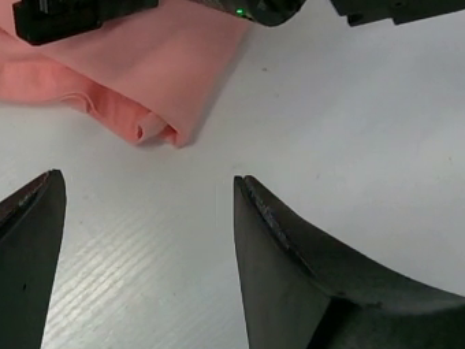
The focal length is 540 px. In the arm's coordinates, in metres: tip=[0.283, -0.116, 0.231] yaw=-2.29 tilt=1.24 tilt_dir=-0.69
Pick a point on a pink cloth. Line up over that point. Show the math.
Pink cloth: at (144, 73)
Where the gripper would land: (180, 264)
Offset right in the picture: about -0.025 m
Offset up in the picture: about 0.122 m
Picture right, in the arm's axes = (cos(yaw), sin(yaw)) = (cos(-2.29), sin(-2.29)) = (-0.659, -0.752)
Picture up, in the arm's axes = (-sin(yaw), cos(yaw)) = (0.752, -0.659)
Move = offset right * picture right + offset up * picture up = -0.025 * (-0.659, -0.752) + 0.122 * (0.752, -0.659) = (0.108, -0.062) m
Target = tip + move = (0.283, -0.116) + (0.108, -0.062) = (0.391, -0.178) m
Distance to move = sqrt(0.108^2 + (-0.062)^2) = 0.125 m
Lined up already (within 0.02 m)? 0.125 >= 0.02, so no
